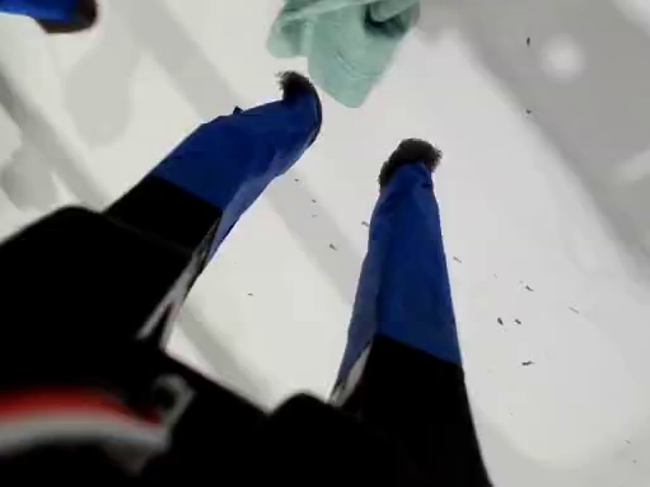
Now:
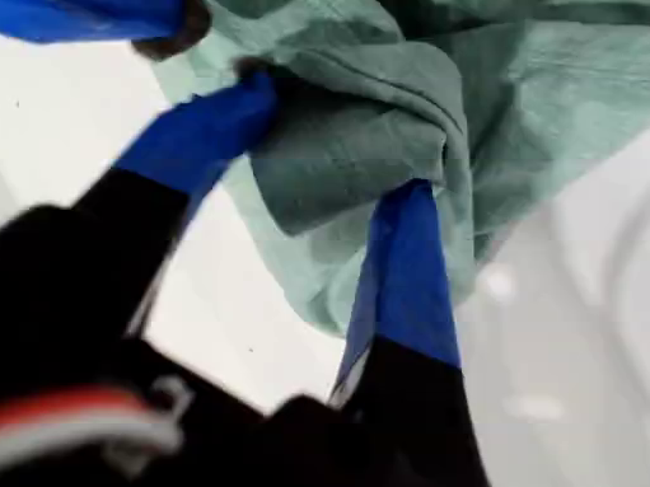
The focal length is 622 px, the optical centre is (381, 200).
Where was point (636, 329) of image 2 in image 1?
out of view
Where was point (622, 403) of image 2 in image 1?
out of view
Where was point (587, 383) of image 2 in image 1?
out of view
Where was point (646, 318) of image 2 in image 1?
out of view
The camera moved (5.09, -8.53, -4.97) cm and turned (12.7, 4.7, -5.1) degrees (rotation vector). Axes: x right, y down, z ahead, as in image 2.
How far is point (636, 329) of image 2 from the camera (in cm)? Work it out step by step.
In image 1: out of view, so can't triangulate
Depth: about 21.6 cm
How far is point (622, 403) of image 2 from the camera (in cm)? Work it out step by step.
In image 1: out of view, so can't triangulate
Depth: about 22.5 cm
